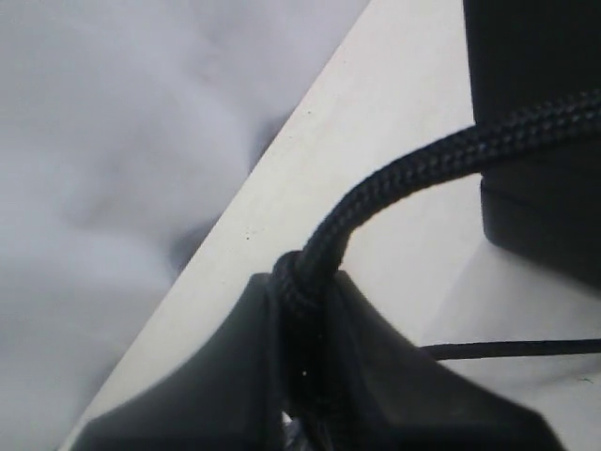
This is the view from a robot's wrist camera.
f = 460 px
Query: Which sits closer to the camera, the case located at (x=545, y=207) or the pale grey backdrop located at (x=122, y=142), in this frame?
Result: the case
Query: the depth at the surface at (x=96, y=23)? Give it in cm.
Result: 32.6 centimeters
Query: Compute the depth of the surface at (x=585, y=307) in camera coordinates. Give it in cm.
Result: 27.9 centimeters
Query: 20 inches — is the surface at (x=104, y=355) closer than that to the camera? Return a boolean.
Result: true
